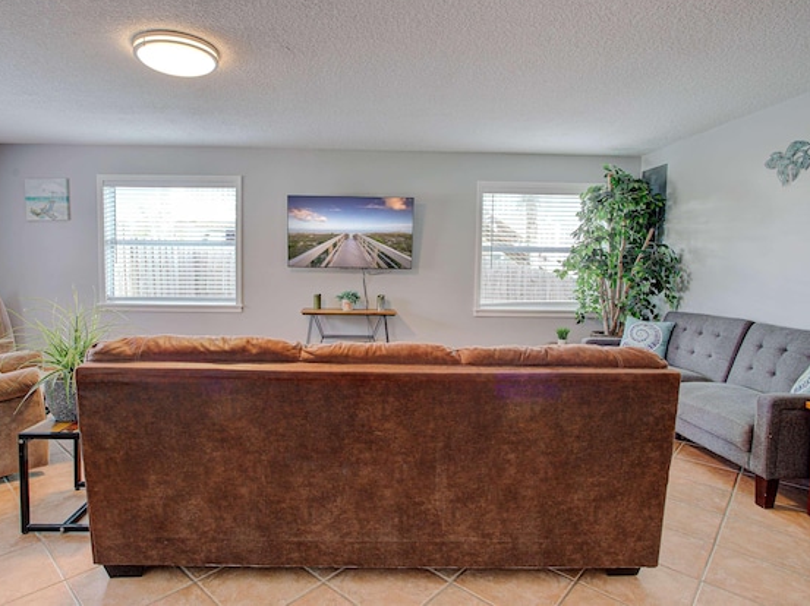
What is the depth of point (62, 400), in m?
1.906
